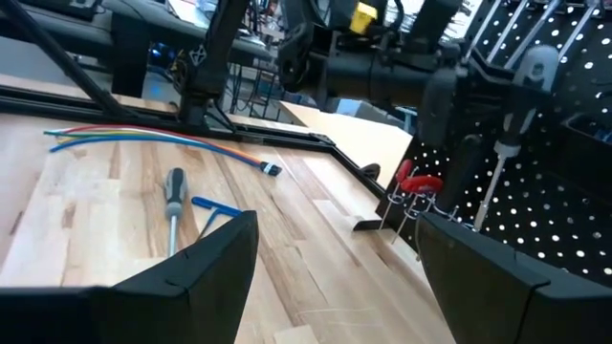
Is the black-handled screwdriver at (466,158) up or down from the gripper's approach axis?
down

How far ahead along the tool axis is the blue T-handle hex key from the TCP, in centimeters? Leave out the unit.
32.5

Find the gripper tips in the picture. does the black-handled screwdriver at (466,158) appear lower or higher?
higher

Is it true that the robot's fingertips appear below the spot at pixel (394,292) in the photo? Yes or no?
no

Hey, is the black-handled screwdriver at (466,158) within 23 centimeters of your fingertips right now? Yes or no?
no

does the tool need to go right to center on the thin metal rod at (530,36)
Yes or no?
yes

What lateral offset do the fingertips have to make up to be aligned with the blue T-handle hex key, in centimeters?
left 17.3

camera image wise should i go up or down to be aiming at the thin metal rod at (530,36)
up

